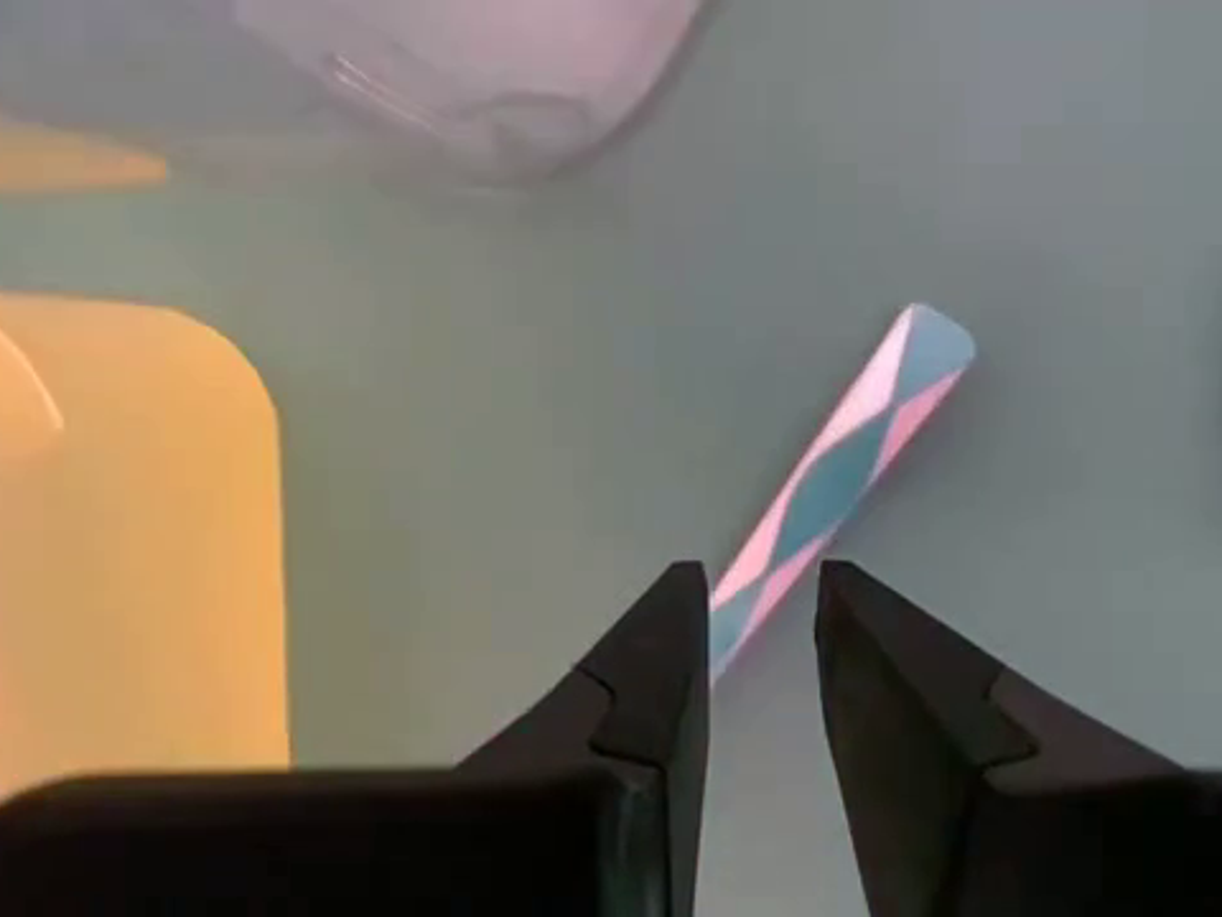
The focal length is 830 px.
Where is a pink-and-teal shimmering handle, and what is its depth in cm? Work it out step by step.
Pixel: (861, 447)
Opposite edges: (791, 469), (850, 514)
Apparent size = sqrt((850 - 791)^2 + (514 - 469)^2) = 74 px
True size ≈ 1.1 cm
Distance = focal length * true size / apparent size = 830 * 1.1 / 74 = 12.3 cm
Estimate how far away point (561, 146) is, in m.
0.116
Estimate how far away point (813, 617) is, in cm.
12.7
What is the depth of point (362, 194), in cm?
12.2
